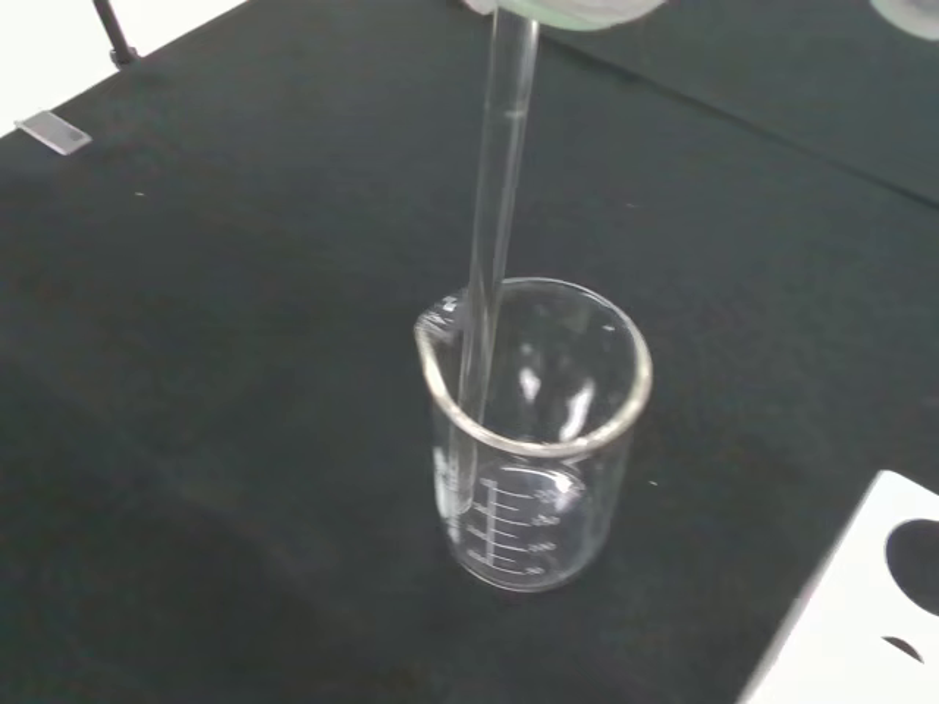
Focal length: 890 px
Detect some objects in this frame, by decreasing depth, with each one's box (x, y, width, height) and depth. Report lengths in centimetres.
clear plastic piece: [15, 111, 77, 44]; 50.4 cm
glass beaker: [415, 279, 236, 312]; 27.4 cm

